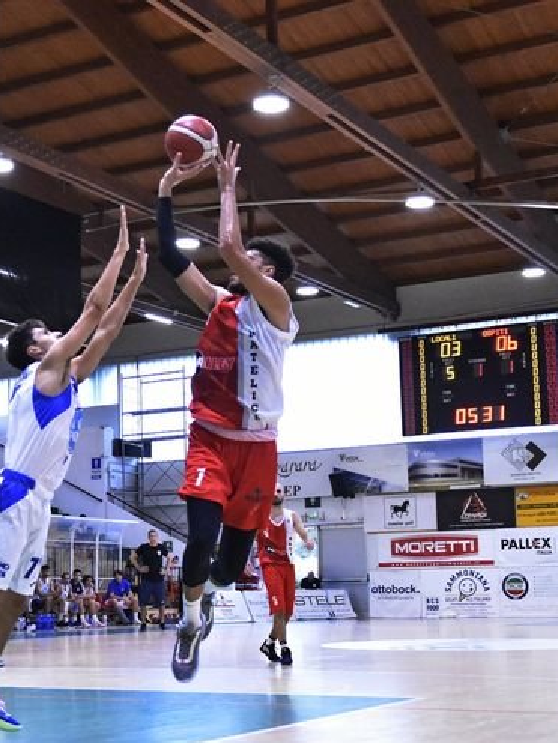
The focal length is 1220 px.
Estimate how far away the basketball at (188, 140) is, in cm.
619.5
